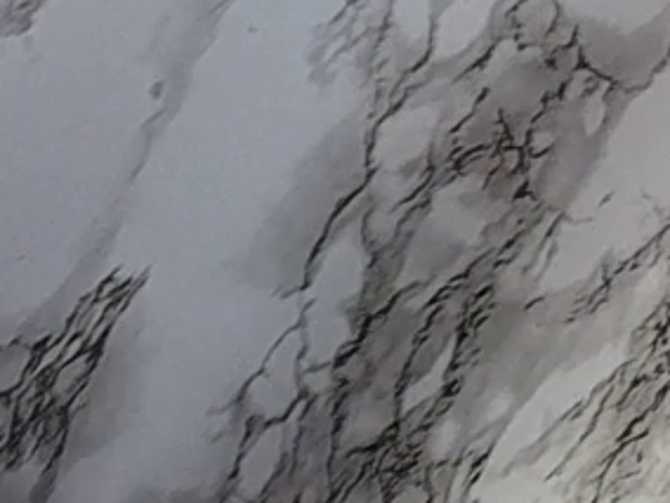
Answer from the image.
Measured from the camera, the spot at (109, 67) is 24 cm away.
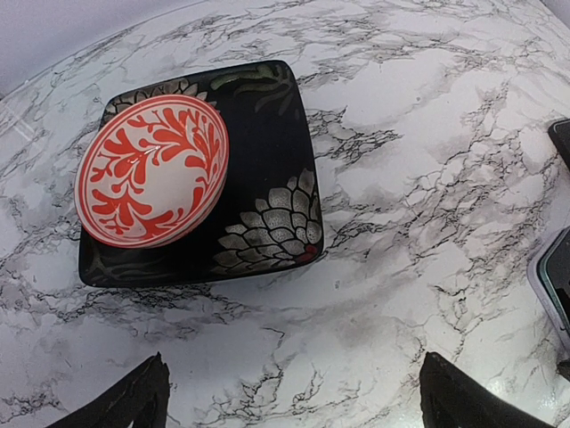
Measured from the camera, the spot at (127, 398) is 7 cm away.
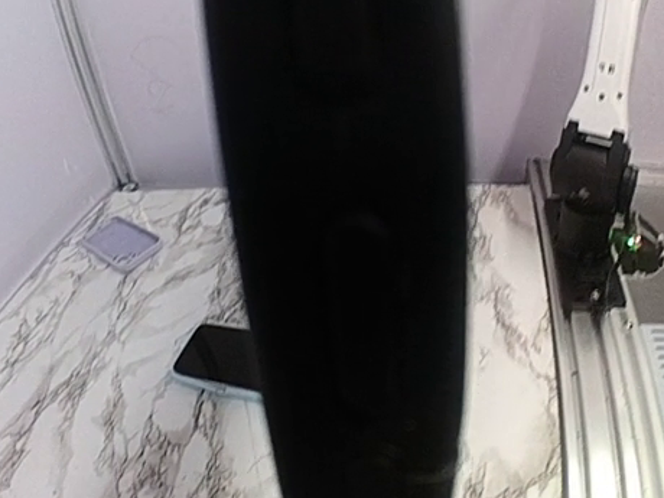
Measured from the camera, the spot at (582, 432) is 34 cm away.
